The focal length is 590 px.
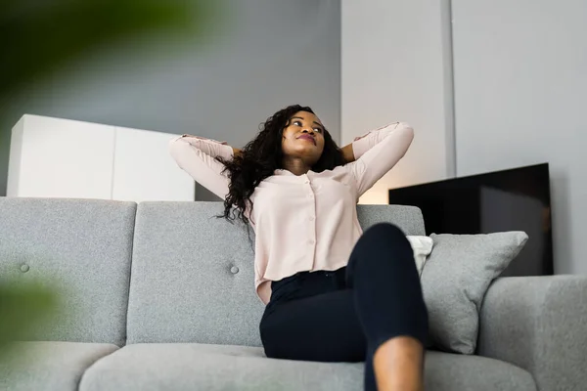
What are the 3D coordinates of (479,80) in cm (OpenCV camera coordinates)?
(112, -69, 357)

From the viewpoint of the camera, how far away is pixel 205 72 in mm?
4227

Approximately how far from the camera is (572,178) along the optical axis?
2930 mm

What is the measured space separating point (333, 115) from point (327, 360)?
356cm

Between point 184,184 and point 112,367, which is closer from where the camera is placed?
point 112,367

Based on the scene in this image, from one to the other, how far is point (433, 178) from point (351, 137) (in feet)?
3.06

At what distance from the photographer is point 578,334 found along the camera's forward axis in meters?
1.31

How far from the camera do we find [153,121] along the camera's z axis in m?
3.98

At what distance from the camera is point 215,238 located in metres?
1.83

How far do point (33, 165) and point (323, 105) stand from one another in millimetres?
2287

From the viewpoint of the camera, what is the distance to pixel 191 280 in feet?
5.81

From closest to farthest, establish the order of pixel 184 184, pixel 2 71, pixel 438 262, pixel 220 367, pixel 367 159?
1. pixel 2 71
2. pixel 220 367
3. pixel 438 262
4. pixel 367 159
5. pixel 184 184

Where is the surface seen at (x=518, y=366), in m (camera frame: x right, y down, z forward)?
(0.51, 0.39, 1.35)

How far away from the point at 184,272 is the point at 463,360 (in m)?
0.85

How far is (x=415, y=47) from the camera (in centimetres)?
407

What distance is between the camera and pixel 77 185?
3.29m

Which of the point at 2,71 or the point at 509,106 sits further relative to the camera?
the point at 509,106

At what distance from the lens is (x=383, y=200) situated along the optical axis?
13.9 ft

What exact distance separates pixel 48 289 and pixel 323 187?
64.7 inches

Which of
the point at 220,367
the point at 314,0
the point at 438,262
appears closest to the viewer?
the point at 220,367

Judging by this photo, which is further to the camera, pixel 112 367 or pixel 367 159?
pixel 367 159

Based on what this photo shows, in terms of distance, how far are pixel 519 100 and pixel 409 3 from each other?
1.27 metres

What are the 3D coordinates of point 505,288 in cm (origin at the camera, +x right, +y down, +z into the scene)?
(52, 23, 145)
